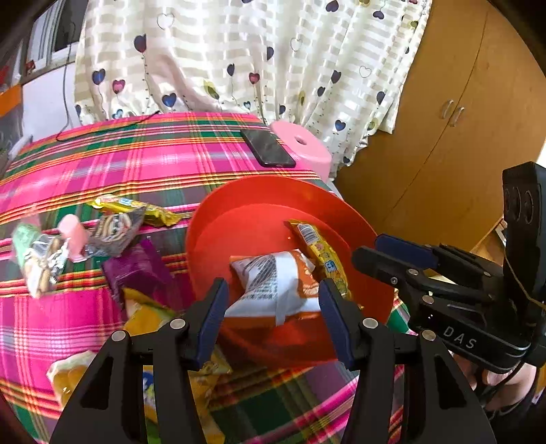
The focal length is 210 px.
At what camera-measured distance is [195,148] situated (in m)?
0.360

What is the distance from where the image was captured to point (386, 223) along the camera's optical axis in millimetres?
897

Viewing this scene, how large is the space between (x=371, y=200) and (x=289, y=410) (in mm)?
990

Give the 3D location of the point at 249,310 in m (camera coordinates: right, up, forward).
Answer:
(-0.014, -0.054, 0.132)

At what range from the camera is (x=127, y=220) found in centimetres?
16.9

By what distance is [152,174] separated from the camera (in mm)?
279

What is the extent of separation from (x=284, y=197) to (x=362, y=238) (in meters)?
0.118

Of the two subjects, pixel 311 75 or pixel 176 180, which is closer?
pixel 176 180

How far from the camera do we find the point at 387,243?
16.2cm

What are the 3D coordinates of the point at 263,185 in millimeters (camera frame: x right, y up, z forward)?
(-10, 55, 260)

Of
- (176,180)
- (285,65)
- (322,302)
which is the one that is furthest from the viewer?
(285,65)

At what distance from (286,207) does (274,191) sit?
1.26 inches

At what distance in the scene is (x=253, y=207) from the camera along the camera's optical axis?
0.890 feet

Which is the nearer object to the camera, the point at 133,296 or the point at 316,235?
the point at 133,296

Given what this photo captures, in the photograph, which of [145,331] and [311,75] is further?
[311,75]

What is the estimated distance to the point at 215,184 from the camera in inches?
11.83

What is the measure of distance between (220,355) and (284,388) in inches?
2.92

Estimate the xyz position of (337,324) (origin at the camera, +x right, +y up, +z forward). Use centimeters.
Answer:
(2.9, -4.2, 8.2)

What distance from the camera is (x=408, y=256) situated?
148 millimetres

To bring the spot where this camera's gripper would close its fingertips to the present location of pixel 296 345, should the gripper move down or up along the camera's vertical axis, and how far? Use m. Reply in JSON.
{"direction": "down", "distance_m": 0.071}

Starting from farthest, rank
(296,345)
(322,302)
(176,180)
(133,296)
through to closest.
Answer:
(176,180)
(296,345)
(133,296)
(322,302)

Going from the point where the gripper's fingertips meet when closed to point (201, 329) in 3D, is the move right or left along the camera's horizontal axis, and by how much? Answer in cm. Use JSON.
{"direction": "left", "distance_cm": 2.8}

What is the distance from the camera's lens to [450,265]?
0.122m

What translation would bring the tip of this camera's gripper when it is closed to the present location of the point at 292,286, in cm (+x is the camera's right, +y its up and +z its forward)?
(1.4, -0.4, 0.9)

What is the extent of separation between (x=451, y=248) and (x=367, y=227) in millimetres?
118

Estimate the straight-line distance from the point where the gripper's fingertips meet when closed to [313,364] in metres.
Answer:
0.068

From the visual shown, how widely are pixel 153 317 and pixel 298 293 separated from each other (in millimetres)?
104
